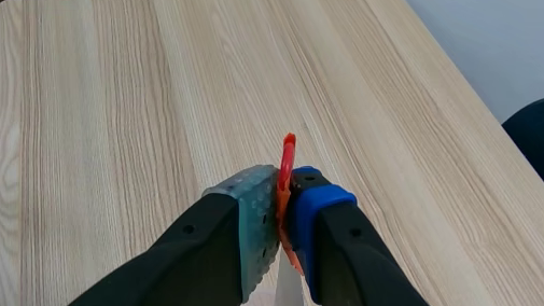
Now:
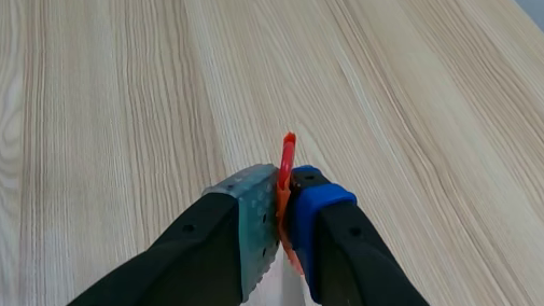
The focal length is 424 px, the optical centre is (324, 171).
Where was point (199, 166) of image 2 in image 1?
[182, 209]
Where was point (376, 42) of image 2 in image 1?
[336, 100]
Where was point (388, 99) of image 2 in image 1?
[345, 151]
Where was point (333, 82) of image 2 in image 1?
[298, 135]
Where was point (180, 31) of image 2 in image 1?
[164, 86]
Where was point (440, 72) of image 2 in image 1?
[389, 128]
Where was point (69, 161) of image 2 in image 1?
[64, 204]
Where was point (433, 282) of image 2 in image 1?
out of view
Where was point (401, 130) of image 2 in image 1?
[355, 179]
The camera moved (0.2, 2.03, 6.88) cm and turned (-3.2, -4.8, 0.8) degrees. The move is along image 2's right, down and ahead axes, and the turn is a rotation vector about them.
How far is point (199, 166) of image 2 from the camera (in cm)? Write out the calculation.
Match in image 1: (182, 209)
Lens distortion: small
With the camera's turn undone = (182, 209) rotated by (3.2, 4.8, -0.8) degrees = (221, 186)
Shift in x = 221 - 199 = 22 px
Pixels from centre = 221 - 324 = -103 px
Depth = (focal length × move right - pixels from centre × move ahead) / shift = (424 × 0.2 - (-103) × 6.88) / 22 = (84.8 - (-708.64)) / 22 = 793.44 / 22 = 36.1 cm
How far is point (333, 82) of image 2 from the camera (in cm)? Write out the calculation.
Match in image 1: (298, 135)
Lens distortion: small
With the camera's turn undone = (298, 135) rotated by (3.2, 4.8, -0.8) degrees = (333, 111)
Shift in y = 111 - 82 = 29 px
Pixels from centre = 111 - 171 = -60 px
Depth = (focal length × move down - pixels from centre × move ahead) / shift = (424 × 2.03 - (-60) × 6.88) / 29 = (860.72 - (-412.8)) / 29 = 1273.52 / 29 = 43.9 cm
